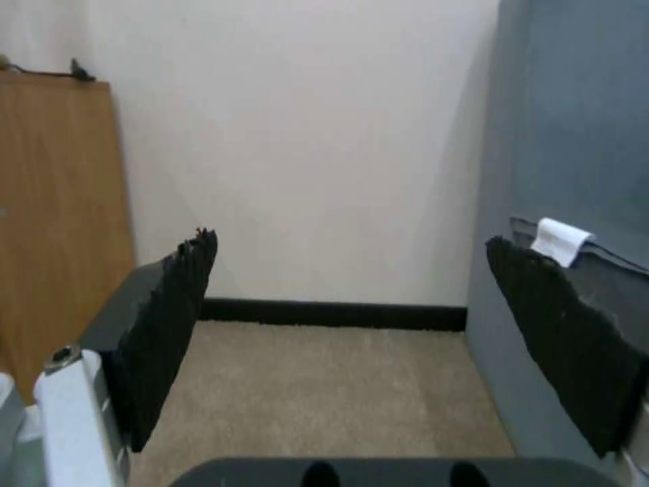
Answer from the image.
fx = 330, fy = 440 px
Input: Are the camera and the spot at [88, 147] less than 20 inches apart? Format: JSON
Output: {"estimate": false}
Input: How much further from the camera does the spot at [299, 335] appear to be than the spot at [562, 213], in inches? No need to be exact. Format: JSON
Output: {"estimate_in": 15}
Input: Are the camera and the spot at [67, 53] less than 10 inches apart? Format: JSON
Output: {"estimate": false}
Input: If you measured straight from the spot at [67, 53] to the spot at [299, 335] with a ruler, what would you get, in inches? No need to be exact. Format: JSON
Output: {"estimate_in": 28}
Input: How far off is the spot at [257, 120] from the spot at [84, 99], in inches? No need to be exact. Format: JSON
Output: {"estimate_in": 13}
